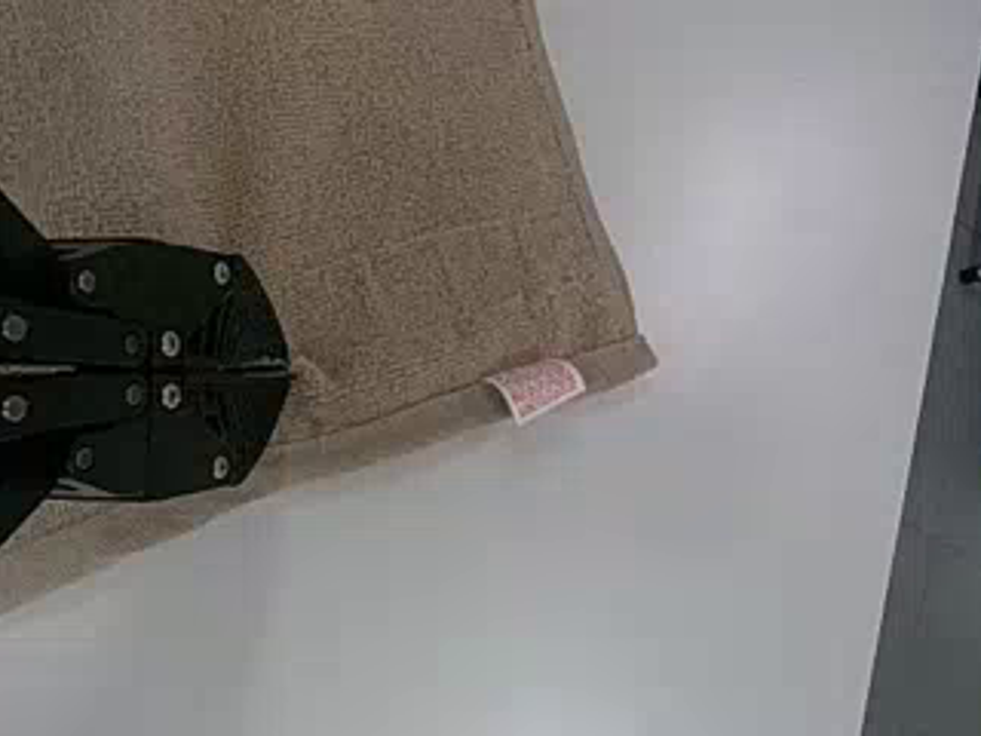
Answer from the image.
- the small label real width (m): 0.018
